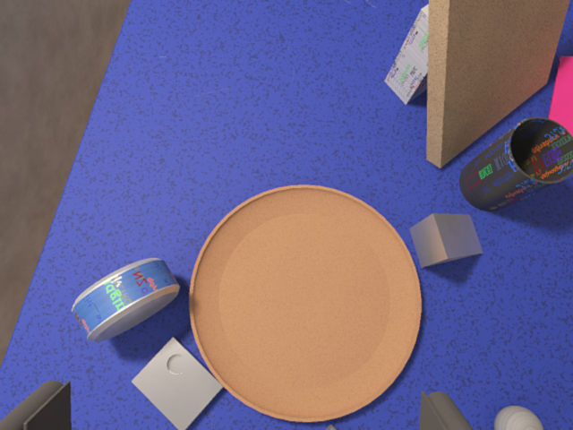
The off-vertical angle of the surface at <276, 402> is 63 deg.
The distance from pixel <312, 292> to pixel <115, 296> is 182 mm.
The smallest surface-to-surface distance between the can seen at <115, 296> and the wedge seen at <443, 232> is 233 mm.
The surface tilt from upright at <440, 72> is 0 deg.
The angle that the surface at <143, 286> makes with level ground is 33 deg.
